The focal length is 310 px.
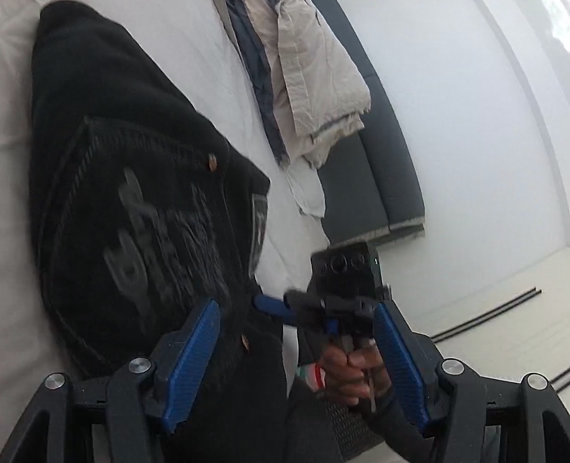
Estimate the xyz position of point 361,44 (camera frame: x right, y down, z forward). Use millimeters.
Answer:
(540, -1356, 1867)

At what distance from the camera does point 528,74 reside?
5.207ft

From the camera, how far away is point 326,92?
3.475 feet

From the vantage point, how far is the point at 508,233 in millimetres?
1806

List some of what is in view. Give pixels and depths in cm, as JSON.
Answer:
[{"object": "dark sofa", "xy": [369, 173], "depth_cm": 188.2}]

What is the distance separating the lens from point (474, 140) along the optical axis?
179.3cm

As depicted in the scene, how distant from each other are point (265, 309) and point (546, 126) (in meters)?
2.59

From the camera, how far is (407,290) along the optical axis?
2040mm

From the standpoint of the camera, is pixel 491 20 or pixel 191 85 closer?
pixel 191 85

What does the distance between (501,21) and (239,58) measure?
2314 mm

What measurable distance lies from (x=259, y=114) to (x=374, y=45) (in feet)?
4.73

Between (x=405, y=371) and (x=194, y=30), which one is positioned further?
(x=194, y=30)

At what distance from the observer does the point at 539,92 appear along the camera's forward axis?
1.59 m

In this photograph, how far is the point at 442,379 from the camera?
6.8cm

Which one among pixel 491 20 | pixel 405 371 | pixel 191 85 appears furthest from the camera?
pixel 491 20

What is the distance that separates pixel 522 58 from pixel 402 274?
2036mm

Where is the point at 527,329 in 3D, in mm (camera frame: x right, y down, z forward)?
(1716, 705, 1585)

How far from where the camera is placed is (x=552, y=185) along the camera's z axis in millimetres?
1677
